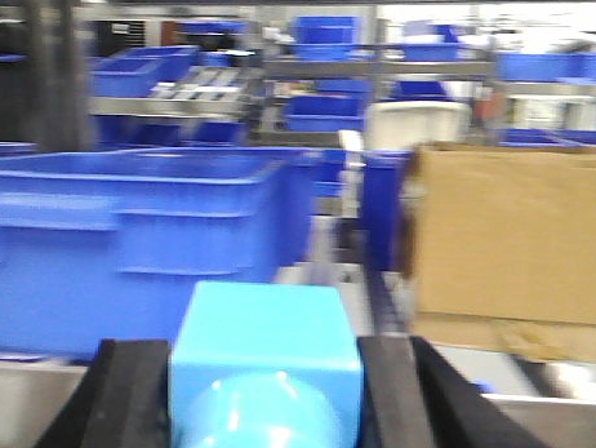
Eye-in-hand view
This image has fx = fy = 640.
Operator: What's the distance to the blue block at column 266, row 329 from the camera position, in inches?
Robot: 4.2 inches
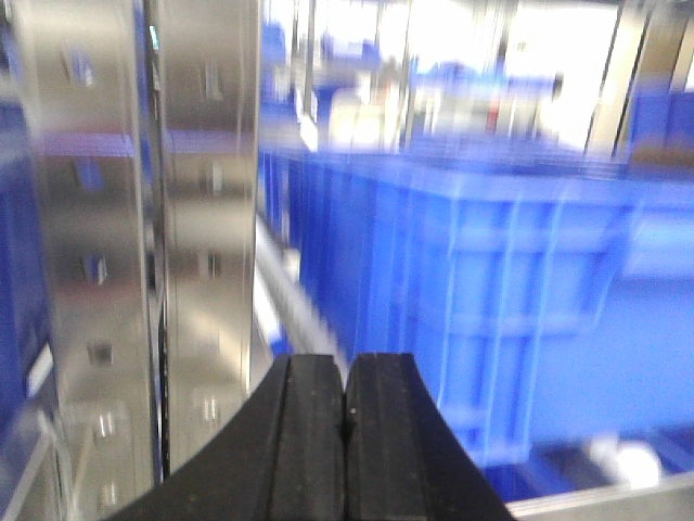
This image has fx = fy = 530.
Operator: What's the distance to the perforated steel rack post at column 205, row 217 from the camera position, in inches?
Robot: 11.2 inches
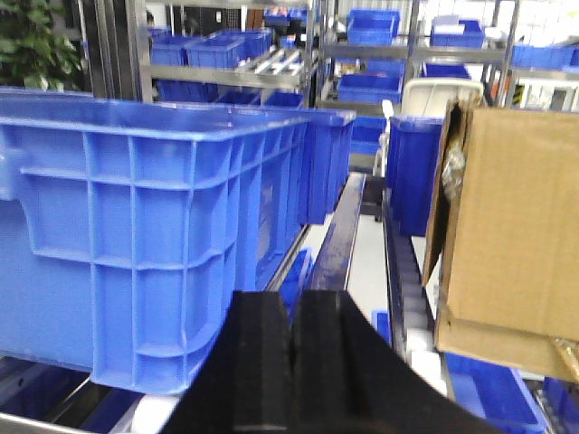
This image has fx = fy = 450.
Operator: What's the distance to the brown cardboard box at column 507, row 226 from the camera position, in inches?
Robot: 12.5 inches
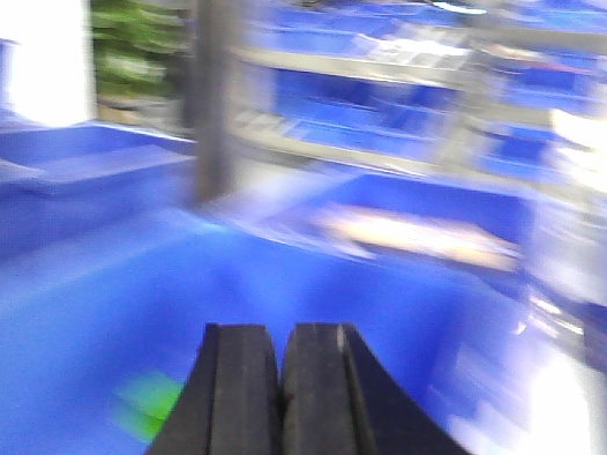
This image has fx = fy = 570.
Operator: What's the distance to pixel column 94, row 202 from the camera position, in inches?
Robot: 30.2 inches
